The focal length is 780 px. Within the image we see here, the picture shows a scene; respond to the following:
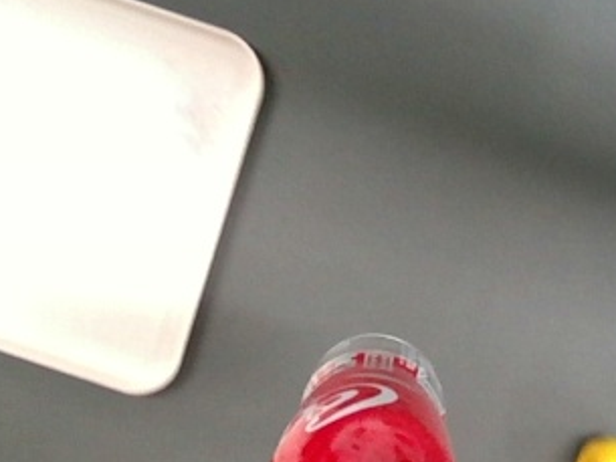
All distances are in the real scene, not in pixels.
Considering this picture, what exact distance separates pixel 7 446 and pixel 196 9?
35.5cm

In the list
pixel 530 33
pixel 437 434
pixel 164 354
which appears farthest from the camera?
pixel 164 354

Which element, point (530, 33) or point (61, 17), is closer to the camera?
point (530, 33)

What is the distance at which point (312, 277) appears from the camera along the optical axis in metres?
0.570

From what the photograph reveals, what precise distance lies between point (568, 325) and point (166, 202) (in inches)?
11.98

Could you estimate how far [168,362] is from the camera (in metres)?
0.580

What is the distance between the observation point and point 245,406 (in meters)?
0.579

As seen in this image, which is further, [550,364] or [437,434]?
[550,364]

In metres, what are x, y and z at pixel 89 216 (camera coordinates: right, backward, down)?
(-0.156, -0.585, -0.009)

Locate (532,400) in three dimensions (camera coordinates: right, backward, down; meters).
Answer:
(0.166, -0.554, 0.125)

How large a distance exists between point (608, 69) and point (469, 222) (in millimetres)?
144

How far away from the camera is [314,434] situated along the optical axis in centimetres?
18.6

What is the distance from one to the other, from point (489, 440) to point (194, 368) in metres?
0.226

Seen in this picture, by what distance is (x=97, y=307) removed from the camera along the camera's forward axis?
1.925 ft

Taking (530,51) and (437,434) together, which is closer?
(437,434)

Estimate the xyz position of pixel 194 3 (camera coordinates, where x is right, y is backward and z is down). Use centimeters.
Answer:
(-7.7, -57.2, -15.7)

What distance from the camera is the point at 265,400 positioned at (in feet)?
1.893

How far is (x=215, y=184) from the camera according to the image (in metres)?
0.573

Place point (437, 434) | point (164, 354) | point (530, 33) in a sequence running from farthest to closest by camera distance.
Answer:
point (164, 354) → point (530, 33) → point (437, 434)

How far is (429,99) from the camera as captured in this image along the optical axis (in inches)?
21.86

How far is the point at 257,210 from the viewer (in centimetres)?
57.2

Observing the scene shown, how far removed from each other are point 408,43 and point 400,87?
3.1 cm

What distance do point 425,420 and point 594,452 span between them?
1.277ft
